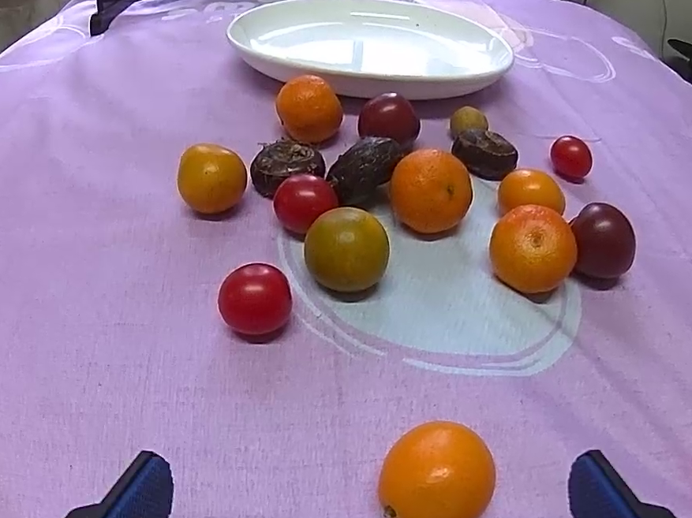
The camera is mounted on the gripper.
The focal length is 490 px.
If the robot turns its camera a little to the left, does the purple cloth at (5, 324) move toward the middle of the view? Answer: yes
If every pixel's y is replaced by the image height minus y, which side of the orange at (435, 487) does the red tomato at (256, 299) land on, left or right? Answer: left
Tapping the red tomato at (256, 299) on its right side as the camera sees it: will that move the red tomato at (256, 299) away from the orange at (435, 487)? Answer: yes
